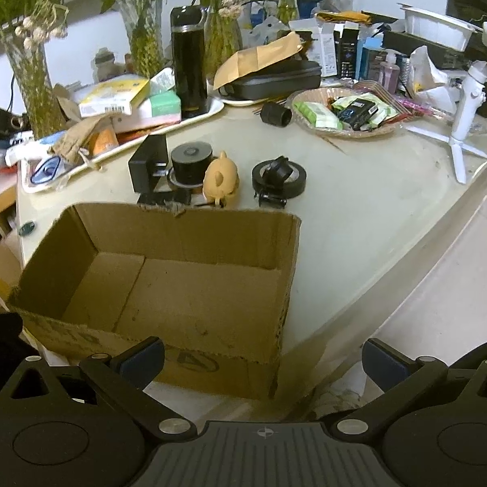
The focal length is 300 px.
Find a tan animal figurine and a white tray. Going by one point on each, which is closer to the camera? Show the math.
Tan animal figurine: at (222, 178), depth ~ 33.1 cm
White tray: at (215, 103), depth ~ 57.5 cm
Depths: 33.1 < 57.5
Closer: tan animal figurine
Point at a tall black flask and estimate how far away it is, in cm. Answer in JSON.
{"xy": [188, 19], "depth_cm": 39.5}
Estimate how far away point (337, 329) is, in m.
0.287
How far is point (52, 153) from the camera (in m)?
0.389
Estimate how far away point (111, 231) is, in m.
0.287
